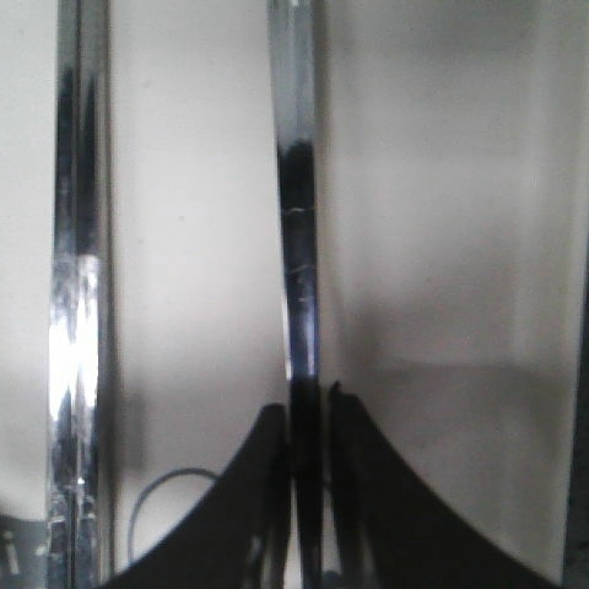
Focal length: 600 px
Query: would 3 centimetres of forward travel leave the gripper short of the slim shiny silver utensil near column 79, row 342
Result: No
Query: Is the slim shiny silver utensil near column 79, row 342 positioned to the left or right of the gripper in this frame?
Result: Left
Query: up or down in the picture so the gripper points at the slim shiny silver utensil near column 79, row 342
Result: Up
